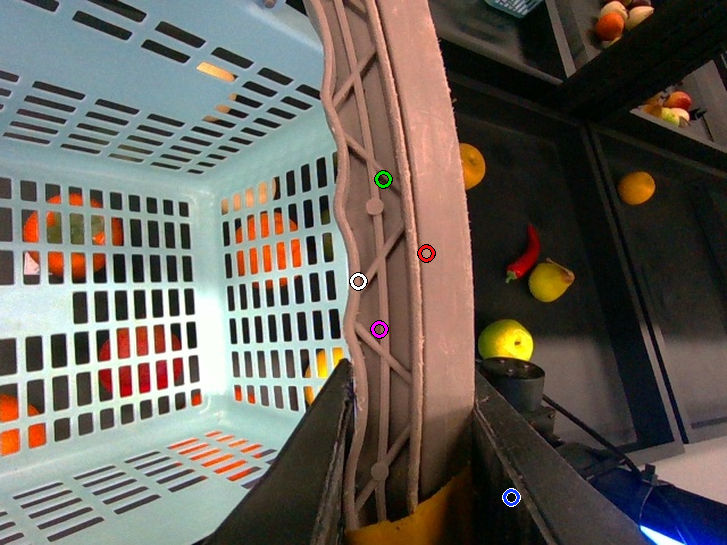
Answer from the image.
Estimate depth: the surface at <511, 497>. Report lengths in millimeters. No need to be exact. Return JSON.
{"value_mm": 69}
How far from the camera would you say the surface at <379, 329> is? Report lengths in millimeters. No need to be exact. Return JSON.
{"value_mm": 83}
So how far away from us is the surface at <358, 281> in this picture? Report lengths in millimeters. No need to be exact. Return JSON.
{"value_mm": 85}
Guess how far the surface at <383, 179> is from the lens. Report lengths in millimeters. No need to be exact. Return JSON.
{"value_mm": 84}
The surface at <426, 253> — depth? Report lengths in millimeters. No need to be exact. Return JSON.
{"value_mm": 79}
